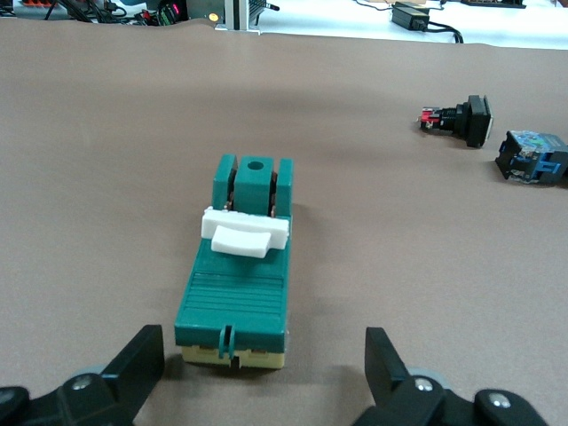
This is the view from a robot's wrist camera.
Can you tell me whether the spot at (44, 84) or the spot at (332, 183) is closer to the camera?
spot at (332, 183)
Can you tell me whether the spot at (429, 175) or the spot at (102, 79) is closer to the camera?
spot at (429, 175)
Can you tell me whether the spot at (57, 62) or the spot at (93, 94) is closer to the camera?
spot at (93, 94)
Let me know the depth of the spot at (254, 110). Use inches. A rough figure will do.
14
Please give distance of the spot at (93, 94) from the spot at (332, 183). Use inches. A rough figure will do.
11
Distance, the spot at (44, 84) to the spot at (429, 175)? Use inches. A rough figure will do.
17
The spot at (254, 110) from the spot at (102, 79), distance? Use inches. A rough figure will do.
8
